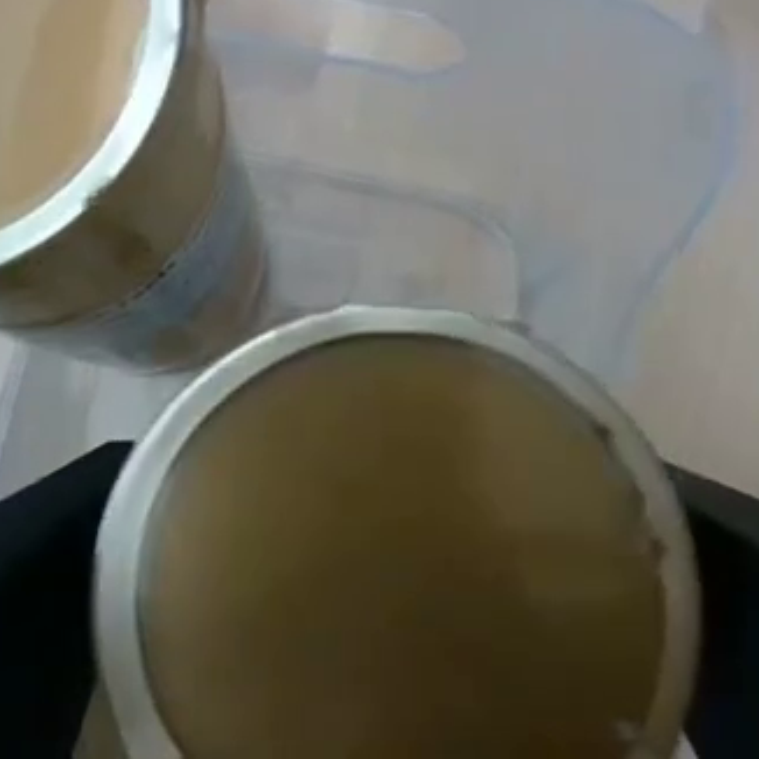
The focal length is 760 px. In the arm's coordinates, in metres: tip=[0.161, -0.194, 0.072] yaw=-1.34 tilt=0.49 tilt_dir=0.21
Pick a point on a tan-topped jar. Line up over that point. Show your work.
Tan-topped jar: pixel (399, 576)
Going straight down, the gripper lands at: (344, 479)
Gap right in the picture: about 0.002 m
Gap up in the picture: about -0.009 m
Picture right, in the arm's axes = (cos(yaw), sin(yaw)) = (cos(-1.34), sin(-1.34)) = (0.229, -0.973)
Picture up, in the arm's axes = (-sin(yaw), cos(yaw)) = (0.973, 0.229)
Move = gap right * picture right + gap up * picture up = 0.002 * (0.229, -0.973) + (-0.009) * (0.973, 0.229) = (-0.008, -0.004) m
Target = tip + move = (0.161, -0.194) + (-0.008, -0.004) = (0.153, -0.198) m
Length of the move = sqrt((-0.008)^2 + (-0.004)^2) = 0.009 m
Lined up before the move (within 0.02 m)? 0.009 < 0.02, so yes
